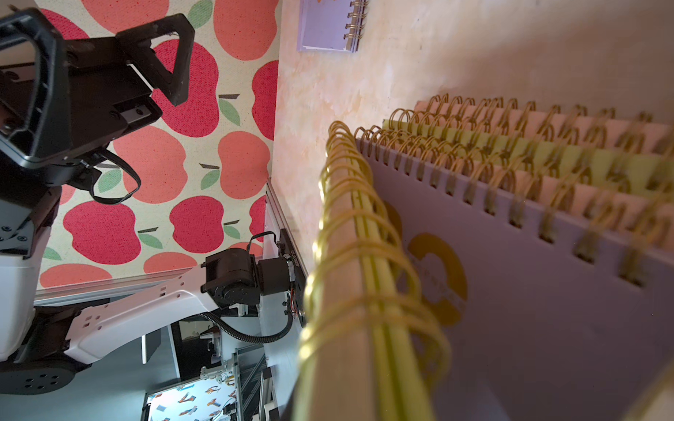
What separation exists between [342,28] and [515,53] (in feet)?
0.589

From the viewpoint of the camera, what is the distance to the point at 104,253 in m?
0.631

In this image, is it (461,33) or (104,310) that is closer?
(461,33)

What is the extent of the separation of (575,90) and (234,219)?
2.461 ft

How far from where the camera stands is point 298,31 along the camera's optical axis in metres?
0.390

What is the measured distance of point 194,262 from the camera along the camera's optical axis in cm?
74.3

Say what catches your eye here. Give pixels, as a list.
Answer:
- lilac calendar [555, 317]

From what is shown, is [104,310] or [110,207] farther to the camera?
[110,207]

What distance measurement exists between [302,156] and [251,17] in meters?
0.343

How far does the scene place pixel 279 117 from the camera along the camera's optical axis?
545 mm

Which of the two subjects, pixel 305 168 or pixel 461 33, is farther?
pixel 305 168

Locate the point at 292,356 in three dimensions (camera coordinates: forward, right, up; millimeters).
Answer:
(520, -93, -287)

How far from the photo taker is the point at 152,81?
22.3 cm

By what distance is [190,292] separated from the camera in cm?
36.6

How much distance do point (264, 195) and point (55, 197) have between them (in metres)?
0.473

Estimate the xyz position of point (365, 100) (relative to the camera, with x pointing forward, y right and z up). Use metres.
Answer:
(0.235, 0.028, 0.099)

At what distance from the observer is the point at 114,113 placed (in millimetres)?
197

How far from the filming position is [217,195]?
2.209 ft
